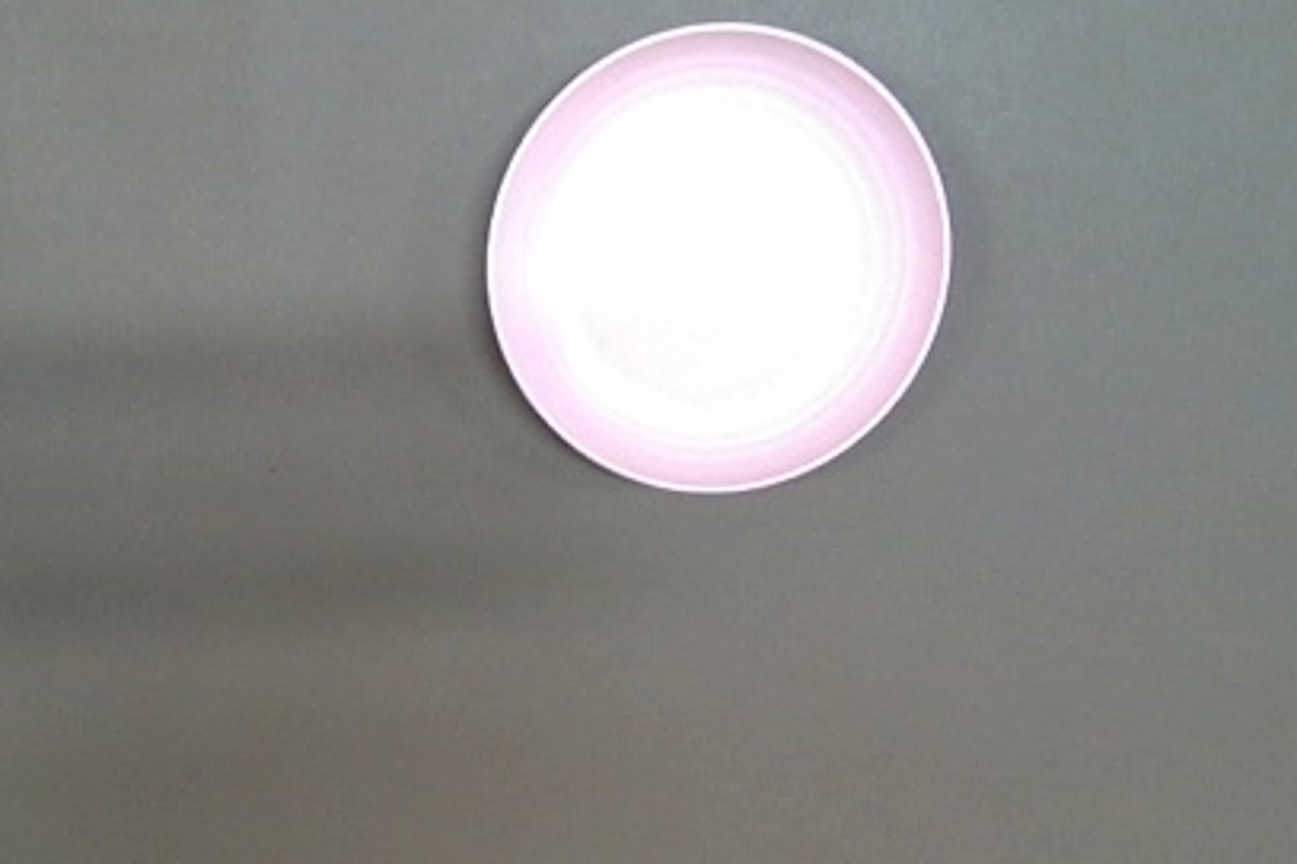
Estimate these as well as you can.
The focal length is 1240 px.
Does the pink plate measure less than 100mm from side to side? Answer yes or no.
no
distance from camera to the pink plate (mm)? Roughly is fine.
541mm
